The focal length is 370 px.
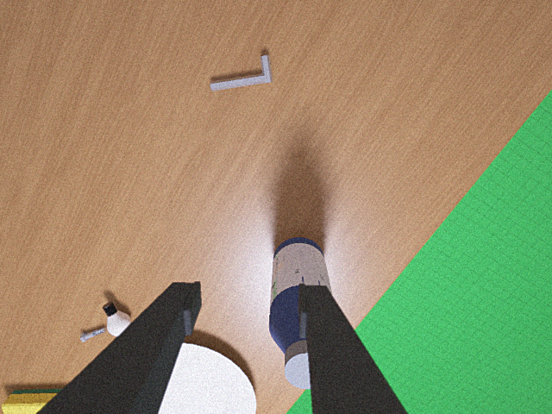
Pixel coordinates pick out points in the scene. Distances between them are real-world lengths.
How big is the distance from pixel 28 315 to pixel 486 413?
1.509m

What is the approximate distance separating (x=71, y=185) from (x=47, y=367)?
243mm

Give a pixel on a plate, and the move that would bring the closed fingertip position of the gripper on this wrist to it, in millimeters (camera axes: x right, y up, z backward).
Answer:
(207, 385), offset (-74, -187, -327)

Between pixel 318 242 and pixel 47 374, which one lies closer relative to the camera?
pixel 318 242

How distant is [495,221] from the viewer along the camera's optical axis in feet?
3.594

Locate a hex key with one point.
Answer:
(246,79)

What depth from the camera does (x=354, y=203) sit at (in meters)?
0.377

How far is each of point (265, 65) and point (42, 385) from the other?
1.527 ft

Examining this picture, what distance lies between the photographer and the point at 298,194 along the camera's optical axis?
0.375 metres

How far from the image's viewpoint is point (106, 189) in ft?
1.241

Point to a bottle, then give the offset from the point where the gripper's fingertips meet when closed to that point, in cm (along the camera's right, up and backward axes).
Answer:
(284,323), offset (1.5, -5.7, -15.0)

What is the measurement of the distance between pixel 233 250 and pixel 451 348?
3.746ft

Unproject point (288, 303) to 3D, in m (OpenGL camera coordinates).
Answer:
(0.010, -0.073, -0.285)

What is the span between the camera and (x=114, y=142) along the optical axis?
36.2 cm

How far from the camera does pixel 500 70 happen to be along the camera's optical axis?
333 millimetres

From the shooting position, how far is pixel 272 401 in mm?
465

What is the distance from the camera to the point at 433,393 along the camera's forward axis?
1.313 meters

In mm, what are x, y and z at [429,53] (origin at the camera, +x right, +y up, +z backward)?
(136, 135, -330)

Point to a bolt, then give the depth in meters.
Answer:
(90,335), 0.429 meters

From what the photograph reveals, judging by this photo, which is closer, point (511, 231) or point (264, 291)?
point (264, 291)

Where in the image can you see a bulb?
(116,319)
